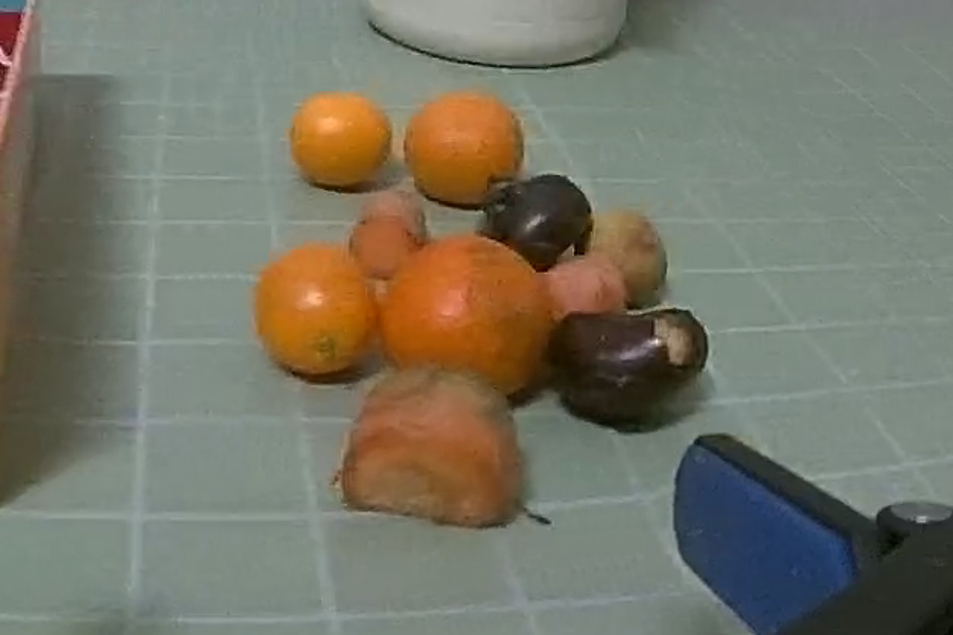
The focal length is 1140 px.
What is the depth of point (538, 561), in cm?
22.0
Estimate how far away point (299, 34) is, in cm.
53.0
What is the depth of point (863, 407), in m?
0.274
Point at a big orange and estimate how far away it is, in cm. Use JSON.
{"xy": [463, 306], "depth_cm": 25.9}
